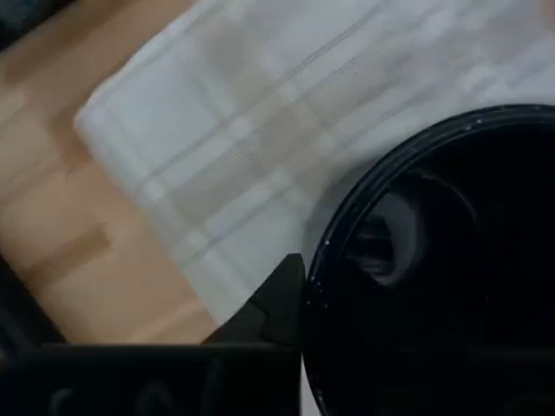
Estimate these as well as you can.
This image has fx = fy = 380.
Looking at this photo, what's the depth of the surface at (119, 150)?
Answer:
Looks like 6.2 inches.
What's the camera depth reading for the surface at (101, 31)?
Answer:
6.7 inches, roughly.
Is the surface at (271, 72) in excess of 8 inches from the lens? Answer yes or no.
Answer:
no
For this image, determine the depth of the surface at (134, 247).
Answer:
About 7.1 inches from the camera.
What's the z-distance of the surface at (12, 250) from the camera?
Answer:
Roughly 7.2 inches from the viewpoint.
Who's closer to the camera, the surface at (522, 73) or the surface at (420, 232)?
Answer:
I'd say the surface at (522, 73).
How far apart, point to point, are the surface at (522, 73) and the surface at (101, 31)?
Answer:
Roughly 7.1 inches.
